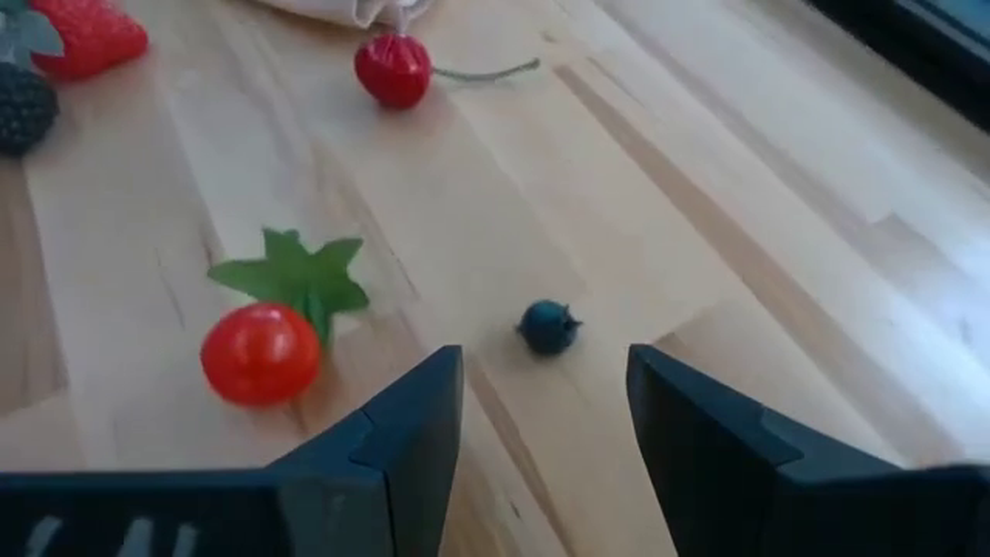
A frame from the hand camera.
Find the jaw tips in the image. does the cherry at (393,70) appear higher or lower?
higher

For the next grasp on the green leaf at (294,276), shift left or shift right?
left

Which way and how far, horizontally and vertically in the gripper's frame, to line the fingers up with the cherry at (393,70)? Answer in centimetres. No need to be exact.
left by 5 centimetres and up by 6 centimetres

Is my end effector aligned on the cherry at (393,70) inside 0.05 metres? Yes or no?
no

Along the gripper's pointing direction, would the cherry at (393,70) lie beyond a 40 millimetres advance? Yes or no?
yes

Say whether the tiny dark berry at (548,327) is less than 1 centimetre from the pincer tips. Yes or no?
no

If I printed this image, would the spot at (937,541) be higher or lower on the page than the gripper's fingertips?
lower

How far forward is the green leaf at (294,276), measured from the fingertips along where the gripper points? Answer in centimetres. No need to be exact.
3 centimetres

